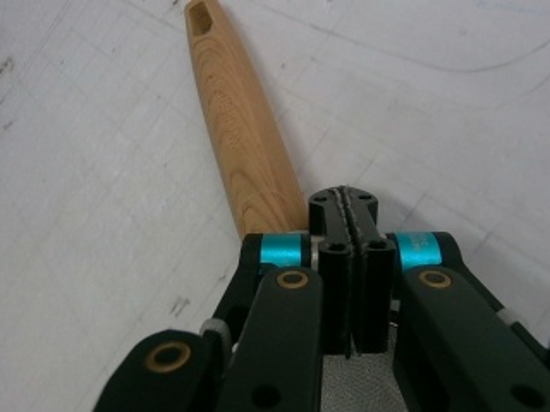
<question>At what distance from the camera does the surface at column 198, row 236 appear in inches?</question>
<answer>5.4 in.</answer>
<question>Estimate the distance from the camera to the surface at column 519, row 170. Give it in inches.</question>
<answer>3.5 in.</answer>
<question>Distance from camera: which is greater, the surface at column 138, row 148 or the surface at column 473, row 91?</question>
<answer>The surface at column 138, row 148.</answer>
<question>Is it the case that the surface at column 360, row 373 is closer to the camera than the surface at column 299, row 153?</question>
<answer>Yes.</answer>
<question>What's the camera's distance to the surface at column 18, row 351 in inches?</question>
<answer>6.9 in.</answer>
